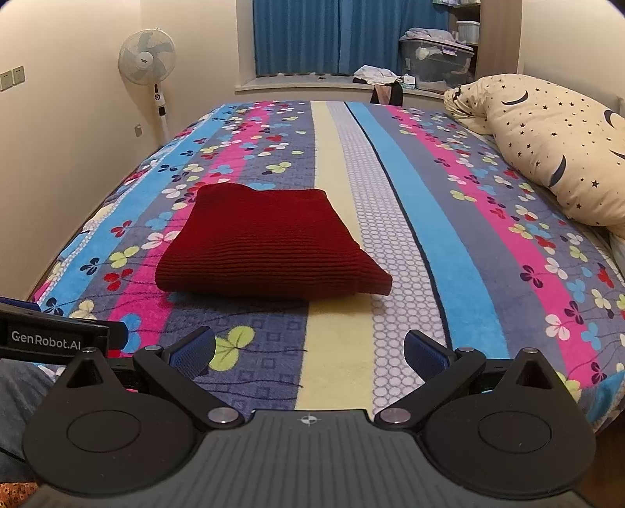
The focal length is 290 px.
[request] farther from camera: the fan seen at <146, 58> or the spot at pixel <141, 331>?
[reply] fan seen at <146, 58>
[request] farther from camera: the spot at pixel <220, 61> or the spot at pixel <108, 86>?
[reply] spot at pixel <220, 61>
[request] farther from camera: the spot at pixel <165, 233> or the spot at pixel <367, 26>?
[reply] spot at pixel <367, 26>
